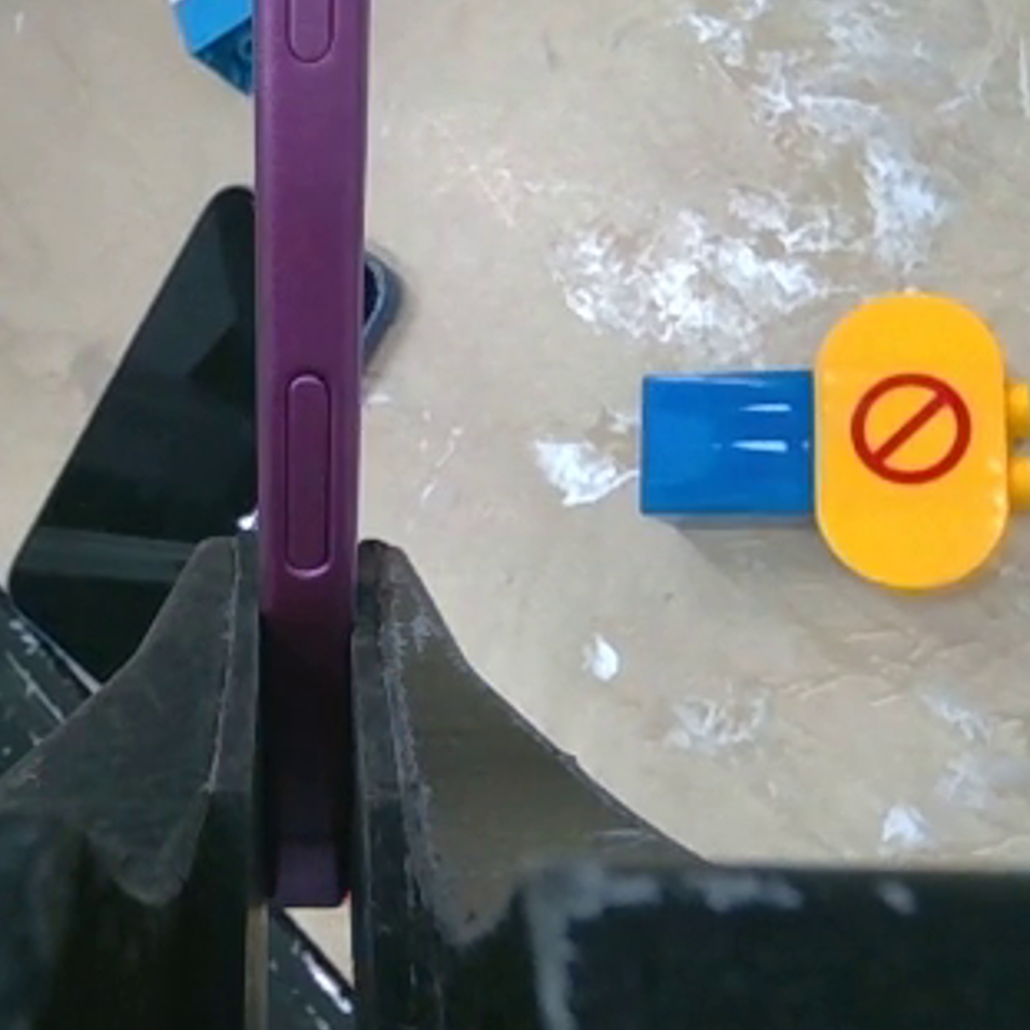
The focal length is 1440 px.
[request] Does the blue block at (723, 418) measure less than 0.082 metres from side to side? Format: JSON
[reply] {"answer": true}
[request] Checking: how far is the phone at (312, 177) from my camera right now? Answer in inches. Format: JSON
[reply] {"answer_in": 4.0}
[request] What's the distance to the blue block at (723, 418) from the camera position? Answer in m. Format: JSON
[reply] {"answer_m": 0.320}
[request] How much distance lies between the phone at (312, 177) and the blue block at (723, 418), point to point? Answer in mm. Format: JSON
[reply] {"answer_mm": 236}
